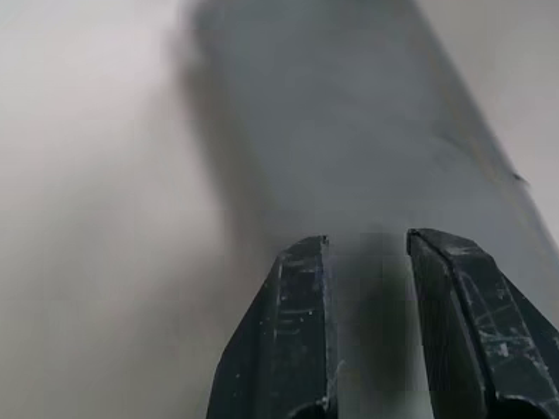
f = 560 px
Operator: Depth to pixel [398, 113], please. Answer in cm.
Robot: 12.7 cm
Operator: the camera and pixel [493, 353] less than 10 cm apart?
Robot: yes
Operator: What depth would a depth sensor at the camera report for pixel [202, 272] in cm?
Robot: 12.9 cm
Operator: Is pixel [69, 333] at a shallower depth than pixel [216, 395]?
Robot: no
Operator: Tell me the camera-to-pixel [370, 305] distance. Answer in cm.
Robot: 10.7 cm
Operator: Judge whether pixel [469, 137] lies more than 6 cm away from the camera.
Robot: yes
